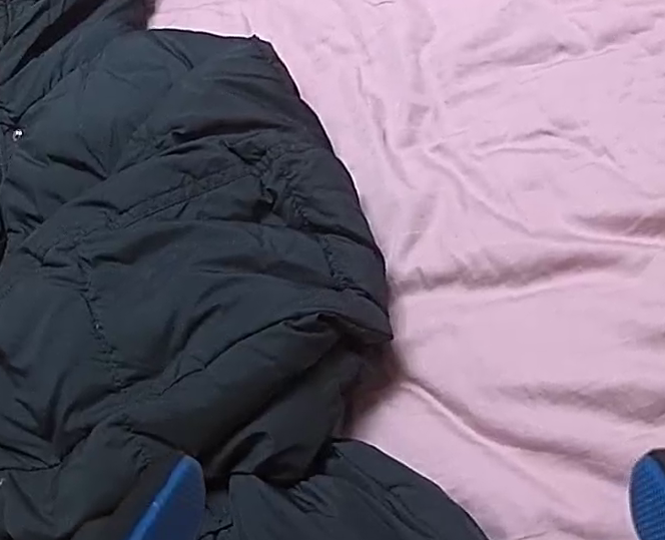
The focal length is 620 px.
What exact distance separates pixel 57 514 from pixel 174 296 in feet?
0.414

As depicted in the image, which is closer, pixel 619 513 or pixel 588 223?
pixel 619 513

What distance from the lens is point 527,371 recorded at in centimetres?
30.8

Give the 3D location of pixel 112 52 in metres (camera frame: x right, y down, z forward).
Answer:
(-0.176, -0.168, 0.442)

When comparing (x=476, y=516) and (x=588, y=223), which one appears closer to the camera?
(x=476, y=516)

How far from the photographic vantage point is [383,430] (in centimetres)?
32.5

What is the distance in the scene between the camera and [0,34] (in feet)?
1.678

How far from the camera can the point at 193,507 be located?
0.352ft

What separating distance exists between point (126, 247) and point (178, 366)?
0.073m

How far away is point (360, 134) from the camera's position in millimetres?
411

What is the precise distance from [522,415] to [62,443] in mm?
240

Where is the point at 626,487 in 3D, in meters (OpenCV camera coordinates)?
(0.145, 0.110, 0.271)

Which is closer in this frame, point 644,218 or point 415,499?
point 415,499

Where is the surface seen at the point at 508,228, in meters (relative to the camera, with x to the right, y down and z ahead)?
(0.102, -0.024, 0.349)

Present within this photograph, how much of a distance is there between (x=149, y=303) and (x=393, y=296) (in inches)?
5.47

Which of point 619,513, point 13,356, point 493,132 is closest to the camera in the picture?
point 619,513

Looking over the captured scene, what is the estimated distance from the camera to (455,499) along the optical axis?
0.962 feet

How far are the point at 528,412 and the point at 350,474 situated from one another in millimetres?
97

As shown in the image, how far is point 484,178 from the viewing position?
36.9cm

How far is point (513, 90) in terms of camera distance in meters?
0.390

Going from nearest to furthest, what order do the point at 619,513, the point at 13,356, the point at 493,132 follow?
the point at 619,513
the point at 13,356
the point at 493,132

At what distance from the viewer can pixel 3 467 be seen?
11.68 inches

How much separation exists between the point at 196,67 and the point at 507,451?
304 mm
